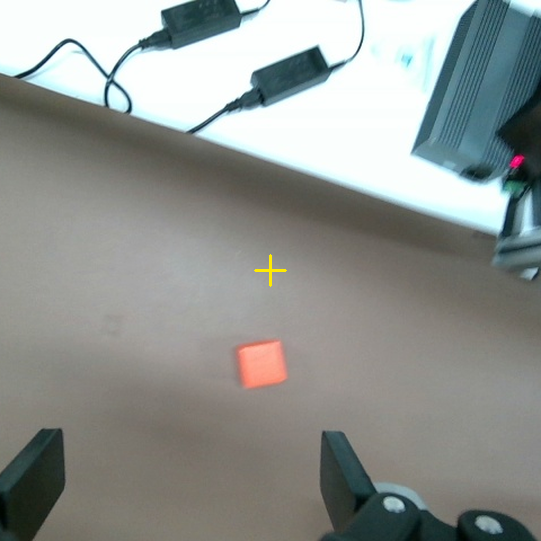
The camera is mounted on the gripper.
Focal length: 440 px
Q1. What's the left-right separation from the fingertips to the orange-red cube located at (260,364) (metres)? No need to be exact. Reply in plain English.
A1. Relative to the jaws, the side-to-side position of the orange-red cube located at (260,364) is 0.06 meters right.

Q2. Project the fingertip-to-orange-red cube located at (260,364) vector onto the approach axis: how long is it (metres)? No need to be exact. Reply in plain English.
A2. Counting only the direction the gripper points, the orange-red cube located at (260,364) is ahead of the jaw tips by 0.37 meters.

